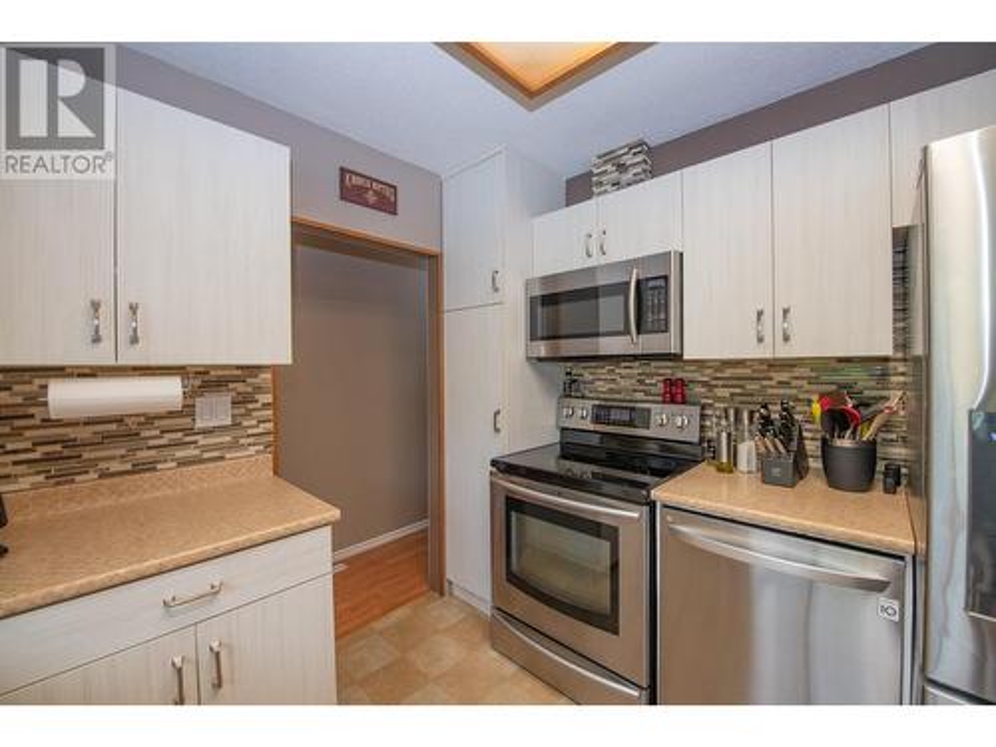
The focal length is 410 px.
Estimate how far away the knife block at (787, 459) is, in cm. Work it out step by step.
Edges: (795, 426), (795, 486)
True span ≈ 20.0 cm
Span in pixels = 486 − 426 = 60 px
Distance = focal length × true span ÷ span in pixels = 410 × 20.0 ÷ 60 = 136.7 cm
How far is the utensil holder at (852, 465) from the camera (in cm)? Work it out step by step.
Edges: (822, 464), (876, 464)
True span ≈ 17.2 cm
Span in pixels = 876 − 822 = 54 px
Distance = focal length × true span ÷ span in pixels = 410 × 17.2 ÷ 54 = 130.6 cm
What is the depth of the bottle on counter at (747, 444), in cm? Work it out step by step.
Edges: (746, 408), (746, 473)
True span ≈ 24.5 cm
Span in pixels = 473 − 408 = 65 px
Distance = focal length × true span ÷ span in pixels = 410 × 24.5 ÷ 65 = 154.5 cm
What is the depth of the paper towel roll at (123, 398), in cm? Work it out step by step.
Edges: (46, 399), (183, 395)
True span ≈ 36.3 cm
Span in pixels = √((183 − 46)² + (399 − 395)²) = 137 px
Distance = focal length × true span ÷ span in pixels = 410 × 36.3 ÷ 137 = 108.6 cm
